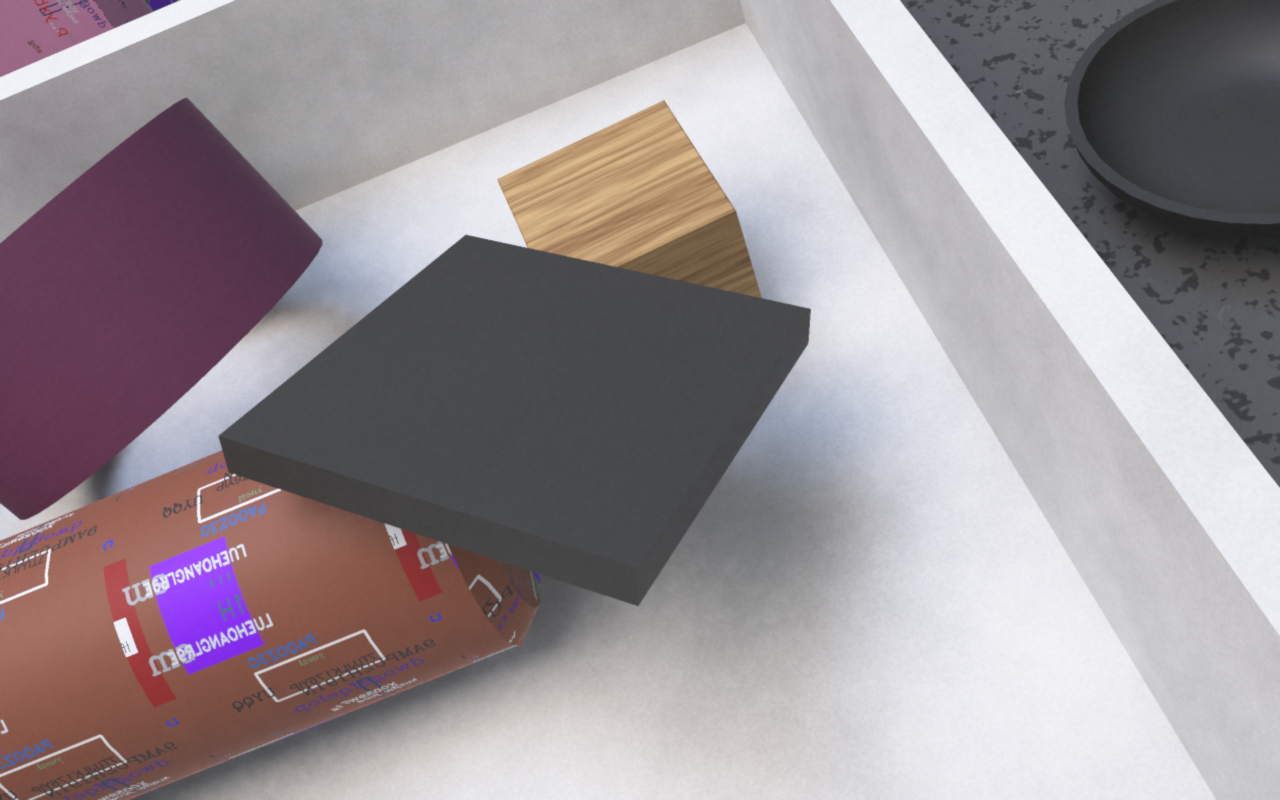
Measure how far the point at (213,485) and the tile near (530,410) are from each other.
It comes to 2.8 in.
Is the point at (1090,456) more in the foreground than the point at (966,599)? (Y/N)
Y
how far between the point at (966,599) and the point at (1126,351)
It's about 3.1 in.
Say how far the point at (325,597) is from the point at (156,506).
~1.7 in
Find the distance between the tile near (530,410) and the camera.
Approximately 8.5 in.
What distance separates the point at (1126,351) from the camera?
Around 7.4 in.
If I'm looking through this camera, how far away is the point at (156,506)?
Roughly 9.4 in from the viewpoint.
